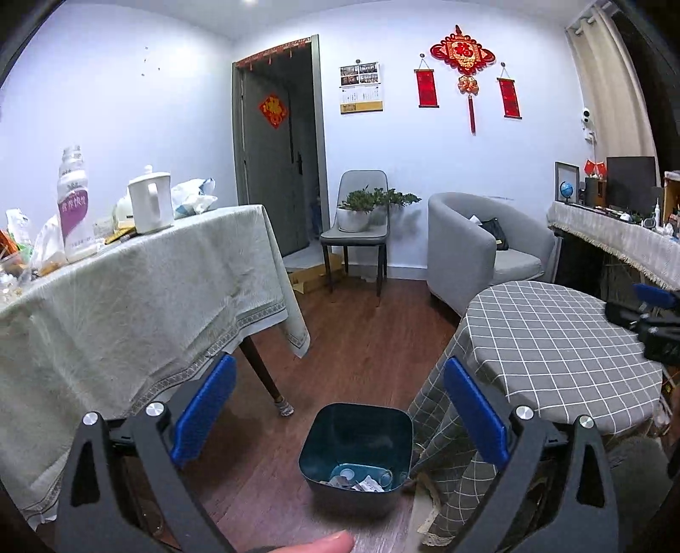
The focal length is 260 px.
Operator: Between point (422, 130) and the round checked table @ (552, 340), what's closest to the camera? Answer in a sentence. If it isn't there, say None.
Robot: It looks like the round checked table @ (552, 340) is nearer.
Operator: At which pixel can you see a pale cloth, and how far away, in m? If it isn't there, say None.
Robot: (127, 289), 0.3 m
Operator: What distance is point (366, 327) from the camera at? Round it. Tell me briefly.
Robot: Looks like 1.4 m.
Operator: So how far away from us is the plant in this picture? Round it. Tell me briefly. If it isn't there, say None.
Robot: Somewhere near 1.6 m.
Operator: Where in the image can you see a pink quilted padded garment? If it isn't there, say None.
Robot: None
